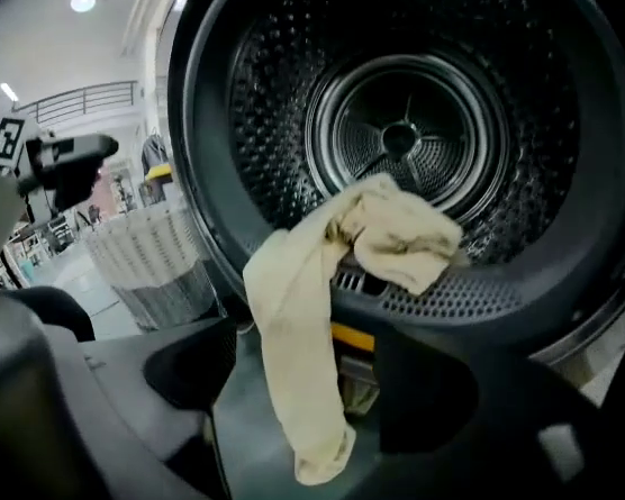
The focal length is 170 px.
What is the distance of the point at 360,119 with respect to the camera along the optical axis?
42.9 centimetres

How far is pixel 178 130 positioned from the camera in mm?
149

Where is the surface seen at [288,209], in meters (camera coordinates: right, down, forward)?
(-0.066, -0.112, 0.458)

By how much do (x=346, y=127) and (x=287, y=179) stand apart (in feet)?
0.85

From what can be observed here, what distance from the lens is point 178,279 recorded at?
0.941 feet

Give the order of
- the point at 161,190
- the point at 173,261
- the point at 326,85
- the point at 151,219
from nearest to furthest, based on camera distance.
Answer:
the point at 151,219
the point at 173,261
the point at 326,85
the point at 161,190

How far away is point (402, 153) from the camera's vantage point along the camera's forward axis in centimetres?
41.4

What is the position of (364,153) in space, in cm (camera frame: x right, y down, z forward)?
(16.4, -29.5, 46.9)

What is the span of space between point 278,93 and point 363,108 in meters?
0.26

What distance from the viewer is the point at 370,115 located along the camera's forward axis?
40.9 cm

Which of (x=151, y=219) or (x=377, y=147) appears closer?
(x=151, y=219)

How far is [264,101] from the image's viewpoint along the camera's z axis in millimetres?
308

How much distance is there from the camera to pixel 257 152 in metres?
0.36

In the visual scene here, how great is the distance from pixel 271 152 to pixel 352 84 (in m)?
0.33

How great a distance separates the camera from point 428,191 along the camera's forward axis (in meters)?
0.41

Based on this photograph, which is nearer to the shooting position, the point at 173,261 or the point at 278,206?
the point at 173,261

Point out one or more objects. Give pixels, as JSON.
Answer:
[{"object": "pale yellow cloth", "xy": [319, 294]}]

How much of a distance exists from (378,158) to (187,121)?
0.48 m
